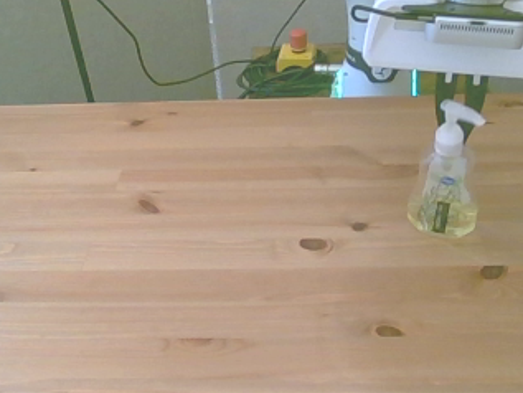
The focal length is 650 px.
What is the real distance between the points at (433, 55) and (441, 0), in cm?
5.1
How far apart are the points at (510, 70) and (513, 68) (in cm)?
0.3
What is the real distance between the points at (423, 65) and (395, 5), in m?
0.07
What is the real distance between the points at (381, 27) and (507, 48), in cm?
11.8
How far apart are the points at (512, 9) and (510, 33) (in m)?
0.02
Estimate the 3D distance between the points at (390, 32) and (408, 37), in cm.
1.8
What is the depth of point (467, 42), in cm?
61.6
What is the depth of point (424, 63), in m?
0.63
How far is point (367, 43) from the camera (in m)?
0.63
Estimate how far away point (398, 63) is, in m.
0.64
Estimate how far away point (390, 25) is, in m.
0.62
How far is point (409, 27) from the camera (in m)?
0.62
